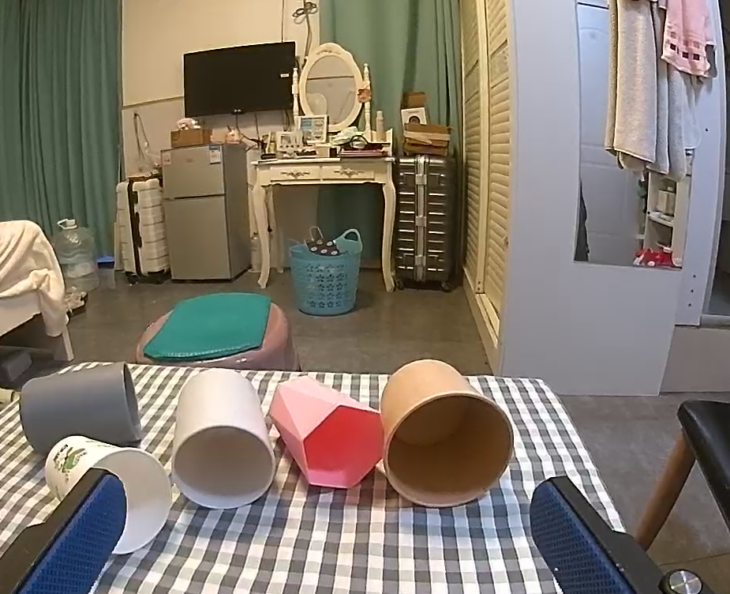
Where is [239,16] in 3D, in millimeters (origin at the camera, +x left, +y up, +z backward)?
(751, 1787, -2633)

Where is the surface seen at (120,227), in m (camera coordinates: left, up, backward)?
(1.534, 0.466, -2.784)

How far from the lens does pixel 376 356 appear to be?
180.9 centimetres

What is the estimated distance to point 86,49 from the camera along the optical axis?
2831 mm

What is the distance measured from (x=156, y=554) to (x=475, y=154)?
7.534 feet

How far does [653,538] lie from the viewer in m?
0.577

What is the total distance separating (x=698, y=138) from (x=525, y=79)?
0.577 m

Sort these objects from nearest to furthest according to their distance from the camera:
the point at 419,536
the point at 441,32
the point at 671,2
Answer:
1. the point at 419,536
2. the point at 671,2
3. the point at 441,32

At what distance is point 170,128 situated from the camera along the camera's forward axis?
290.3 cm

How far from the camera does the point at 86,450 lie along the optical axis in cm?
26.1

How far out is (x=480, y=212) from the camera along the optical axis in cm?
214.7

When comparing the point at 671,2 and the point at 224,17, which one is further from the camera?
the point at 224,17

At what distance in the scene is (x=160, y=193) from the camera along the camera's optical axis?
2691mm

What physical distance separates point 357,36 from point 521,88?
174.9 centimetres

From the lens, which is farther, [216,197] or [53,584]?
[216,197]

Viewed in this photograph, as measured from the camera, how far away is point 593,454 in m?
1.166

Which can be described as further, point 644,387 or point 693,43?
point 644,387

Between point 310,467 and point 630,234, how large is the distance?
4.493 ft

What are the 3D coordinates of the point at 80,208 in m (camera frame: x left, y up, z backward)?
(2.115, 0.708, -3.175)

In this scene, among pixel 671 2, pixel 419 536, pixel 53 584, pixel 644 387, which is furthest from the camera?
pixel 644 387

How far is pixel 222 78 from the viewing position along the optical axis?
8.907ft

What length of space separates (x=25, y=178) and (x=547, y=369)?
12.584 ft

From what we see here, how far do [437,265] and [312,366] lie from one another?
1.085 meters
